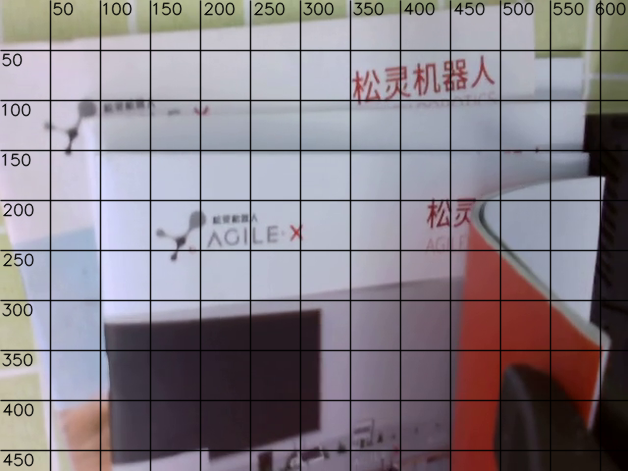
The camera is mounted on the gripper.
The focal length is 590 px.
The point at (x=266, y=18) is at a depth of 8 inches.
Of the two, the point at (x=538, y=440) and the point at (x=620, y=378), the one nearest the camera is the point at (x=538, y=440).
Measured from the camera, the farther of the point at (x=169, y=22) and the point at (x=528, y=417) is the point at (x=169, y=22).
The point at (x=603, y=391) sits 4 inches from the camera.
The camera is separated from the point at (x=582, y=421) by 4 inches.
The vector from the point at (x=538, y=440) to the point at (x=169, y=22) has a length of 7 inches.
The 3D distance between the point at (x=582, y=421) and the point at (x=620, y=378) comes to 7 inches.
